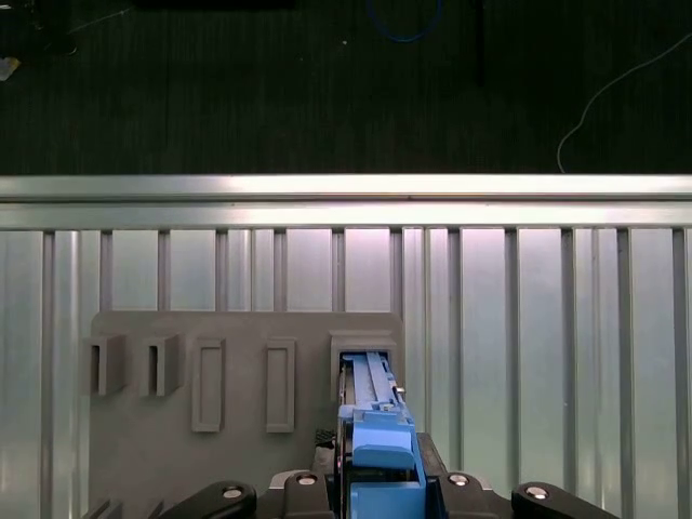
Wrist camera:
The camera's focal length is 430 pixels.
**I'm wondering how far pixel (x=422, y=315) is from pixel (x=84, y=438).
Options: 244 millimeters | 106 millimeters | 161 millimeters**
244 millimeters

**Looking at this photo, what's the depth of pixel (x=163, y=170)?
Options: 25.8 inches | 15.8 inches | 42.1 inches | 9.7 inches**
42.1 inches

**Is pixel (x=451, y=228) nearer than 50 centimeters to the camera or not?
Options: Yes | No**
Yes

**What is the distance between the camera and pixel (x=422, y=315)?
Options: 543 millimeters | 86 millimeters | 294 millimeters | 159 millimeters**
294 millimeters

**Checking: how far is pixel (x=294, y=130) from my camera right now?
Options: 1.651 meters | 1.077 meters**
1.077 meters

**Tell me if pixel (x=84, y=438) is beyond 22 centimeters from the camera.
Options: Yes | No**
Yes

